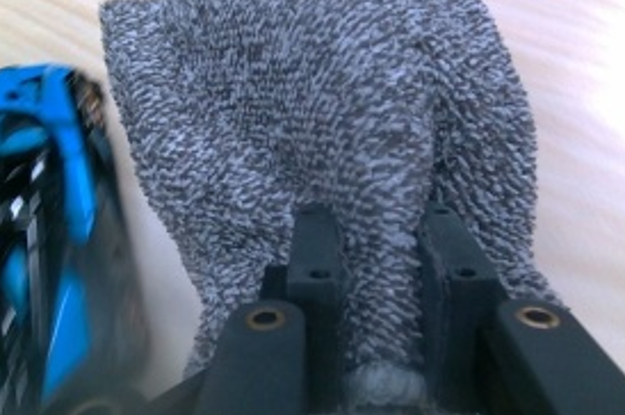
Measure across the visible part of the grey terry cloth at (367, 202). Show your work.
True size ≈ 7.9 cm
Edge pixels: (182, 254), (531, 158)
Size in the image = √((531 − 182)² + (254 − 158)²) = 362 px
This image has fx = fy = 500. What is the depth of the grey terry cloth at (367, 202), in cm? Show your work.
Depth = focal length × true size / size in the image = 500 × 7.9 / 362 = 10.9 cm
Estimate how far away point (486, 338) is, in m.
0.073
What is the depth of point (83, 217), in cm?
15.5
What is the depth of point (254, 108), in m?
0.113
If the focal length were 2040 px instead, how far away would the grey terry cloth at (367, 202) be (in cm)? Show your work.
Depth = focal length × true size / size in the image = 2040 × 7.9 / 362 = 44.5 cm
